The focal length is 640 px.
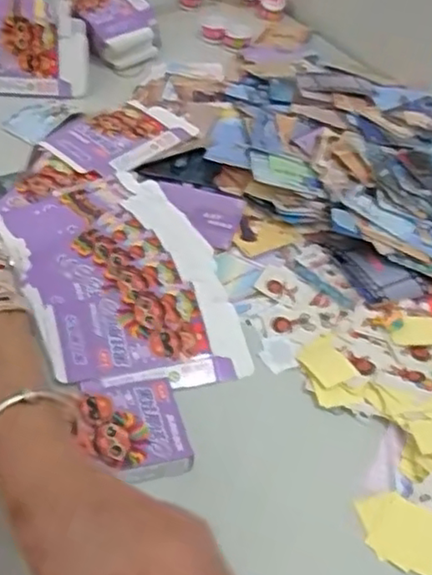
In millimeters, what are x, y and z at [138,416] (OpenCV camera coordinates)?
(-53, 88, 430)

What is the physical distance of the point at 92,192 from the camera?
570 mm

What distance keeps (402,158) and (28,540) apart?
0.530 m

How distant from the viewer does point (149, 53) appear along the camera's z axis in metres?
0.821

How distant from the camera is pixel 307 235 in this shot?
0.597 m

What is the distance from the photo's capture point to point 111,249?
51.7cm

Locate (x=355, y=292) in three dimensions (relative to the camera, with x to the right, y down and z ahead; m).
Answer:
(0.114, 0.005, 0.550)

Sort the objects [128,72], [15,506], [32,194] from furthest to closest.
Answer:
1. [128,72]
2. [32,194]
3. [15,506]

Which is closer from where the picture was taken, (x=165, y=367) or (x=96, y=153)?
(x=165, y=367)

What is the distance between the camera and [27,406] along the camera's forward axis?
0.952 ft

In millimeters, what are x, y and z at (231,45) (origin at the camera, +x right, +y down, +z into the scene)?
(18, -312, 849)

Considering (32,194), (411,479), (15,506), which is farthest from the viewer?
(32,194)

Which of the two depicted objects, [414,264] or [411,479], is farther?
[414,264]

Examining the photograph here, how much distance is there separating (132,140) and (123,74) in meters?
0.206

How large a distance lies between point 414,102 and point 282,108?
15.7 cm

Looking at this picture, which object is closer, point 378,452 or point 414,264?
point 378,452

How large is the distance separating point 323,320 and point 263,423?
112mm

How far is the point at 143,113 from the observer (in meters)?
0.665

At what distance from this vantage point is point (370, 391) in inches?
19.08

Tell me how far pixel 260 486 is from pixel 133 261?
201mm

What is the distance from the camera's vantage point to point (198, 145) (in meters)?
0.650

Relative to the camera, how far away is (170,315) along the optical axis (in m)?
0.498

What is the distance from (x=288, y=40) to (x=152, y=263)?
490 mm
